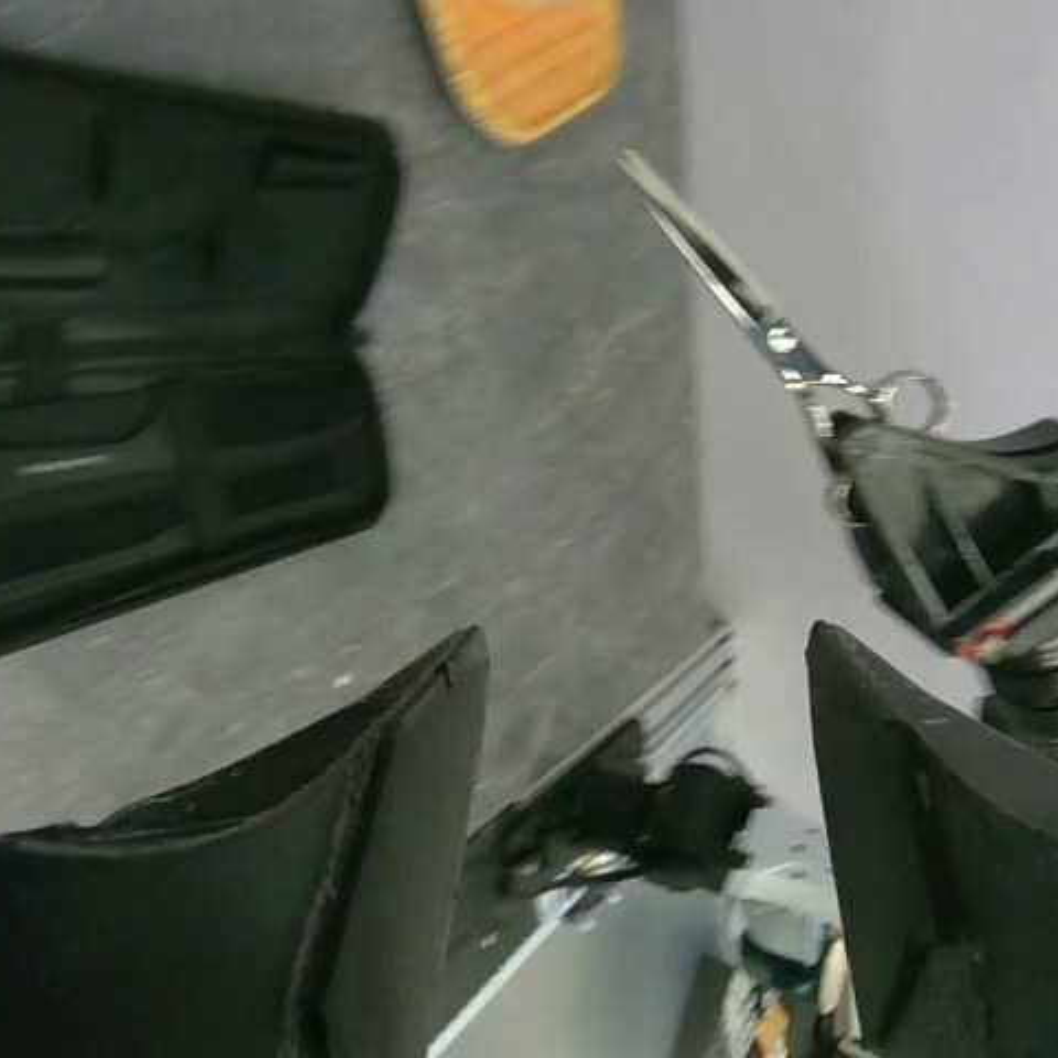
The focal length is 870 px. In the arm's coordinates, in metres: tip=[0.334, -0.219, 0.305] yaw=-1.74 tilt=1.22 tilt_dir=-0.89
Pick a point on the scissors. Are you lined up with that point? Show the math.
Scissors: at (807, 375)
Spot straight below the gripper: left of the picture
Error right in the picture ≈ 0.132 m
Error up in the picture ≈ 0.055 m
Picture right, in the arm's axes = (cos(yaw), sin(yaw)) = (cos(-1.74), sin(-1.74)) = (-0.168, -0.986)
Picture up, in the arm's axes = (-sin(yaw), cos(yaw)) = (0.986, -0.168)
Move = error right × picture right + error up × picture up = 0.132 × (-0.168, -0.986) + 0.055 × (0.986, -0.168) = (0.032, -0.139) m
New position = tip + move = (0.334, -0.219) + (0.032, -0.139) = (0.366, -0.358) m
Length of the move = √(0.032² + (-0.139)²) = 0.143 m
Lined up (within 0.02 m)? 0.143 ≥ 0.02, so no
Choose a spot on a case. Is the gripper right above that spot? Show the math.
Case: at (162, 252)
Spot straight below the gripper: left of the picture
Error right in the picture ≈ 0.082 m
Error up in the picture ≈ 0.113 m
Picture right, in the arm's axes = (cos(yaw), sin(yaw)) = (cos(-1.74), sin(-1.74)) = (-0.168, -0.986)
Picture up, in the arm's axes = (-sin(yaw), cos(yaw)) = (0.986, -0.168)
Move = error right × picture right + error up × picture up = 0.082 × (-0.168, -0.986) + 0.113 × (0.986, -0.168) = (0.098, -0.100) m
New position = tip + move = (0.334, -0.219) + (0.098, -0.100) = (0.432, -0.319) m
Length of the move = √(0.098² + (-0.100)²) = 0.140 m
Lined up (within 0.02 m)? 0.140 ≥ 0.02, so no
